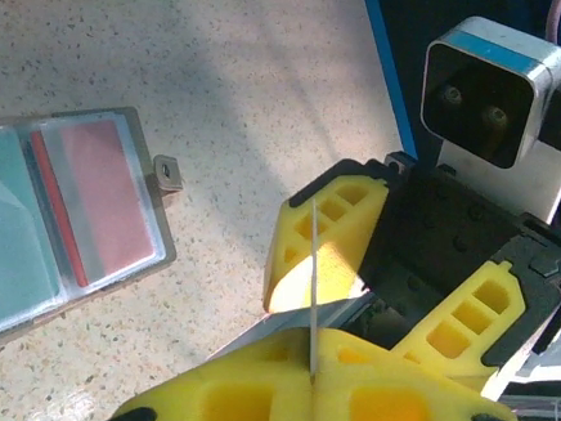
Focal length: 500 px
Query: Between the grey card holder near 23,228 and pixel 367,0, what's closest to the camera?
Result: The grey card holder near 23,228
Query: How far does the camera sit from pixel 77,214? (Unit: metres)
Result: Approx. 0.275 metres
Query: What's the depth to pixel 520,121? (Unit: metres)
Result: Approx. 0.161 metres
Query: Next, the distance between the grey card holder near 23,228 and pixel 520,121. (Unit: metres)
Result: Approx. 0.228 metres
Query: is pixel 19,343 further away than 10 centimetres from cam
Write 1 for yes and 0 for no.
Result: 1
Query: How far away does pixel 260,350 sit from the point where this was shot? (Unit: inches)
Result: Approx. 3.2 inches
